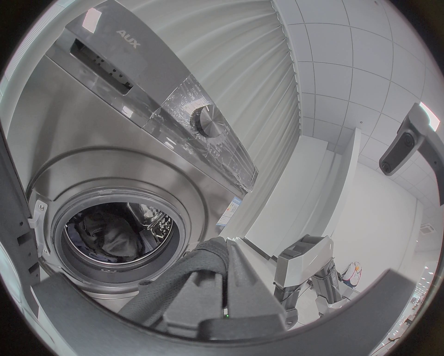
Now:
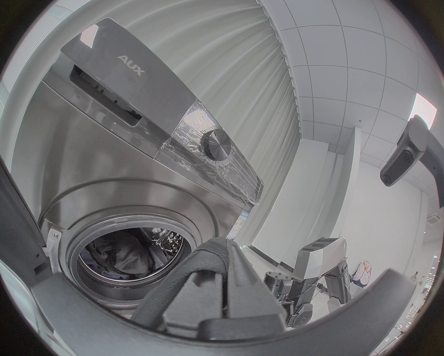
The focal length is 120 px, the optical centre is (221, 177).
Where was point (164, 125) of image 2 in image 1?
[155, 95]
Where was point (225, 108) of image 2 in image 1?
[225, 97]
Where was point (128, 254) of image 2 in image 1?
[117, 236]
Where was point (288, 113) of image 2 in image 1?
[289, 108]
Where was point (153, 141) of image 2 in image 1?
[143, 110]
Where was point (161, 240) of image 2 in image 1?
[153, 225]
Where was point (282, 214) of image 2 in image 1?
[277, 209]
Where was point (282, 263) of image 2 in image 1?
[273, 256]
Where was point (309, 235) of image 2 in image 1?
[302, 231]
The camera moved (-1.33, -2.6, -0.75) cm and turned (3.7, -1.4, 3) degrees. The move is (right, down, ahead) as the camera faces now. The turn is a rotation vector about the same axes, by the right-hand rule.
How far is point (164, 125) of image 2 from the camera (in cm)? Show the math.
Match in image 1: (155, 95)
Lens distortion: too large to triangulate
Depth by eye ≈ 14.6 cm
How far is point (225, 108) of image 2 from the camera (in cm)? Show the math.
Match in image 1: (225, 97)
Lens distortion: too large to triangulate
Depth by eye ≈ 88.8 cm
